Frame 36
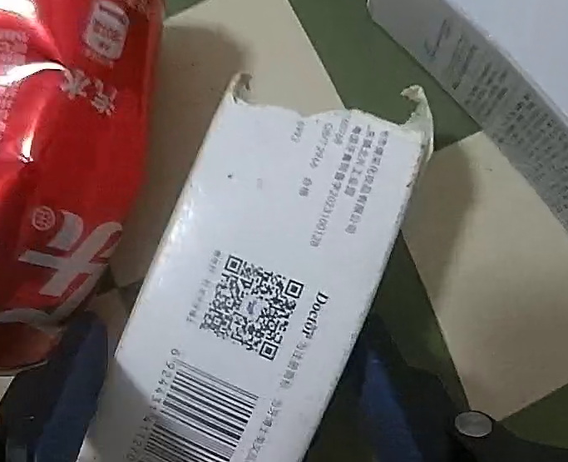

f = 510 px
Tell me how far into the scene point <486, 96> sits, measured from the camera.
118 mm
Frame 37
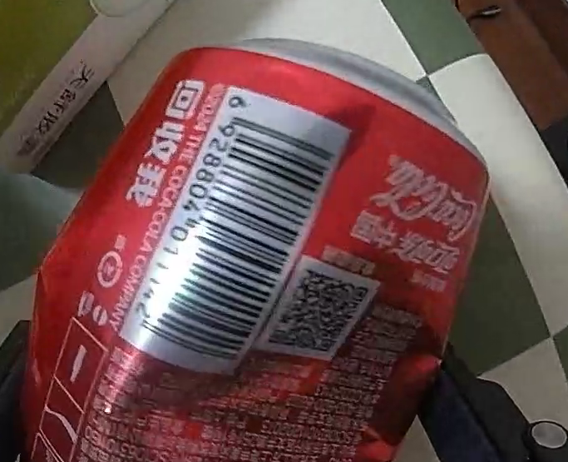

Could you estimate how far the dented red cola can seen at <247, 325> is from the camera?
70 mm
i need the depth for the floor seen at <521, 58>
541 mm
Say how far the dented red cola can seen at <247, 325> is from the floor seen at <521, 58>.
593 mm
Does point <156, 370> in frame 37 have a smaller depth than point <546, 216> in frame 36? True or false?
true
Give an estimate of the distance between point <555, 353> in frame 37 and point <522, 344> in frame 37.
10 mm
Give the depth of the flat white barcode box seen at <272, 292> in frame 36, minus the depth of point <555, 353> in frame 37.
-21 mm
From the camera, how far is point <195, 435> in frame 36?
91 mm
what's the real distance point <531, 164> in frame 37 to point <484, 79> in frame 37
25 mm
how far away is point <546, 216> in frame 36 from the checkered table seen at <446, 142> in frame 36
35 mm
